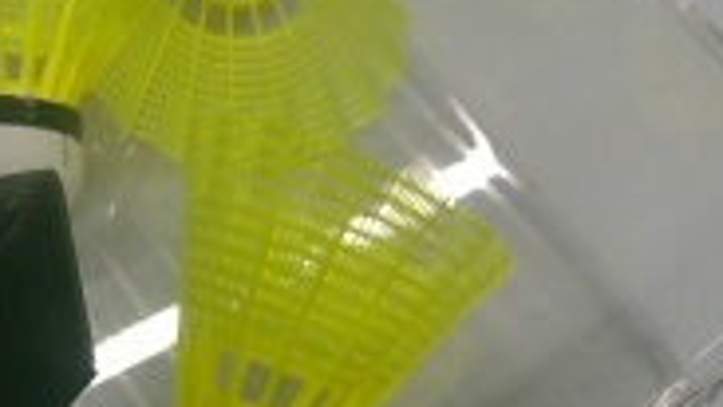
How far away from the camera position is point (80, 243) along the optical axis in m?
0.196

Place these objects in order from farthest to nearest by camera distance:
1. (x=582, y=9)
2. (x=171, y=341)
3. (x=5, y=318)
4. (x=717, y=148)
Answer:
(x=582, y=9) > (x=717, y=148) > (x=171, y=341) > (x=5, y=318)

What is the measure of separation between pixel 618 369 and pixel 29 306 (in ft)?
0.464

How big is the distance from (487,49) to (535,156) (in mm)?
35

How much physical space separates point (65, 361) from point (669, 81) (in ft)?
0.631

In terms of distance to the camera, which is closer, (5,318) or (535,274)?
(5,318)

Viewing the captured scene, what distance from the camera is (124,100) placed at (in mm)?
194

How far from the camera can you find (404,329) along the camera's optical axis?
0.149 m

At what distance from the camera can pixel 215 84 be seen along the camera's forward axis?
0.201 metres

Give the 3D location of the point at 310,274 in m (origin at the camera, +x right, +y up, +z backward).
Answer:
(-0.008, -0.012, -0.146)

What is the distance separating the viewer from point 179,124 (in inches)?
7.80

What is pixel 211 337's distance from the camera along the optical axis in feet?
0.481

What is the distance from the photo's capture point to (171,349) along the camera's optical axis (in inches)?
7.29

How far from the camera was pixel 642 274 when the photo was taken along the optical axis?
0.202m

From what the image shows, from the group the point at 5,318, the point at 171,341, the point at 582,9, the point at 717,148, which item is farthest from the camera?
the point at 582,9

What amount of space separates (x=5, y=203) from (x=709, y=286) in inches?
6.64

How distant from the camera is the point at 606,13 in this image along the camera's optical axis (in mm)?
245

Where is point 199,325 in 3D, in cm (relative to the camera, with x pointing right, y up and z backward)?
(-2.7, -2.1, -14.7)

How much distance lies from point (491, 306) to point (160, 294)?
2.88 inches

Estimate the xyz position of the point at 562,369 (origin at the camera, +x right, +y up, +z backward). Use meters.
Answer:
(0.046, -0.037, -0.188)

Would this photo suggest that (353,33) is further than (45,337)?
Yes

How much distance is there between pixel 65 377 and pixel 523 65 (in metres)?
0.171

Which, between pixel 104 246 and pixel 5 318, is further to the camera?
pixel 104 246
